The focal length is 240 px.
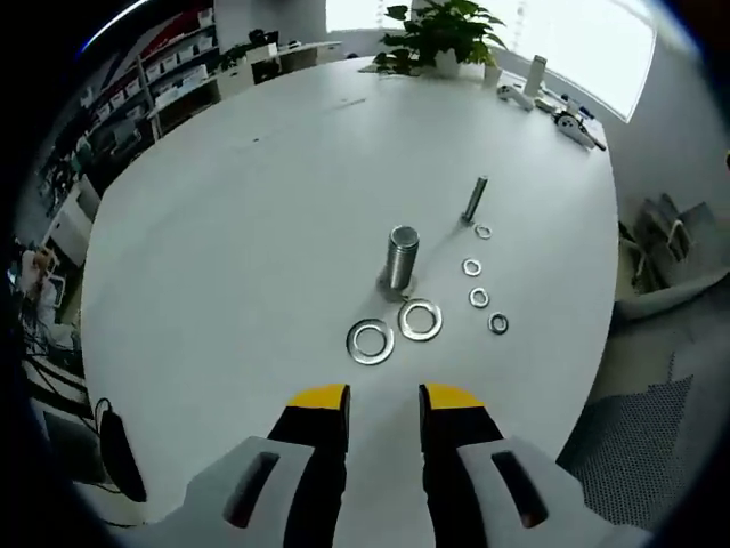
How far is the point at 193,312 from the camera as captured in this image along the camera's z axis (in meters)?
0.184

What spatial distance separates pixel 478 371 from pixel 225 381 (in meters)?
0.207

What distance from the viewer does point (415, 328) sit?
0.612ft

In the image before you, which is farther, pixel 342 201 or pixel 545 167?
pixel 545 167

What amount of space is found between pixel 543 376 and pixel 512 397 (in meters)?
0.038

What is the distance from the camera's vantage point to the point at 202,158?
33.2cm

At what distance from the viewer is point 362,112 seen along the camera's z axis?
38.7 cm

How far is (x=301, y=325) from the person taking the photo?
185 mm

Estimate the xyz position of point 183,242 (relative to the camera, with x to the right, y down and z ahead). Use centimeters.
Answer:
(-25.4, -4.5, 22.7)

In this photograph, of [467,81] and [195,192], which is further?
[467,81]

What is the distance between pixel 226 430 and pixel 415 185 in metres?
0.318

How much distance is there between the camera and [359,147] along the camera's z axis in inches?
12.32

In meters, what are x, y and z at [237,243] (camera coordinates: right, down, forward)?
(-0.155, -0.037, 0.224)

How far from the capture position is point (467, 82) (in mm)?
610

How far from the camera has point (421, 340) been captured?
0.596 ft

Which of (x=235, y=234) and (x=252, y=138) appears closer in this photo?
(x=235, y=234)

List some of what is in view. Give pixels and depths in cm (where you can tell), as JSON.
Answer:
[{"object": "threaded stud", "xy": [400, 258], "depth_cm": 15.4}, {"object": "potted plant", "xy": [439, 32]}, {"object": "white table", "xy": [228, 228], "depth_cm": 23.5}, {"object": "thinner bolt", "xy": [475, 200], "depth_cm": 21.3}]

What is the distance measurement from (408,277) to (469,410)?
11.3 cm
